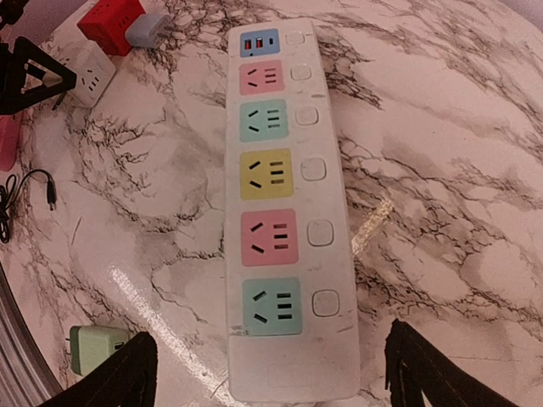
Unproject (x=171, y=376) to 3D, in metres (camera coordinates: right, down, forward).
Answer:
(-0.069, 0.130, 0.184)

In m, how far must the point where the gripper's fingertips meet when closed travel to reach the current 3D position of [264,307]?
0.070

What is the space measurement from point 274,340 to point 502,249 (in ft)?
0.609

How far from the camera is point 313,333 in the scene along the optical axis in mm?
155

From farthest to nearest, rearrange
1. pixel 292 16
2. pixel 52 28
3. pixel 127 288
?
pixel 52 28
pixel 292 16
pixel 127 288

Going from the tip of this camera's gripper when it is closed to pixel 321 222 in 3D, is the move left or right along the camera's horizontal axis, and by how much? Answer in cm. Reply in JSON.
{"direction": "right", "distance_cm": 3.3}

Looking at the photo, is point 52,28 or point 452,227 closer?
point 452,227

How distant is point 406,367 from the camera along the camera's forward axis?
0.243 feet

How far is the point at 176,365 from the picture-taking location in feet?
0.613

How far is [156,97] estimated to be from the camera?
10.47 inches

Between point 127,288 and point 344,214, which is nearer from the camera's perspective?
point 344,214

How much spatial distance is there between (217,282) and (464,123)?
0.244 metres

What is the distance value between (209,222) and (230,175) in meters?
0.045

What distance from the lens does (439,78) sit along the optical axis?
227 millimetres

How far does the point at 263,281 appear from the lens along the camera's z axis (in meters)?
0.168

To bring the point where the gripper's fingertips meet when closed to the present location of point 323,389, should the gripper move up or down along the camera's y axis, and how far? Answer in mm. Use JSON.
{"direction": "down", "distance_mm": 56}

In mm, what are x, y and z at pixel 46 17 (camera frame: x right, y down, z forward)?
(-444, -375, 396)

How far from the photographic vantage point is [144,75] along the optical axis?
0.281 metres

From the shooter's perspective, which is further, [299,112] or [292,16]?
[292,16]

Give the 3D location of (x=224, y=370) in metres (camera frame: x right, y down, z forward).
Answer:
(-0.028, 0.119, 0.182)

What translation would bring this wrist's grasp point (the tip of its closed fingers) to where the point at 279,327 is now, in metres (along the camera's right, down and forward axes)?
(0.007, 0.021, 0.065)

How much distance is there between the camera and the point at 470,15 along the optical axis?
0.820 feet

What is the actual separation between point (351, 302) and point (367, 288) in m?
0.035

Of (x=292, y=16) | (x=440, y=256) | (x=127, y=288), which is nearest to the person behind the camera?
(x=440, y=256)

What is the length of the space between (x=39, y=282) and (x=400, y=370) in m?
0.307

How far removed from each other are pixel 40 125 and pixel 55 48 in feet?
0.571

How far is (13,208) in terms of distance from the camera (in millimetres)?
260
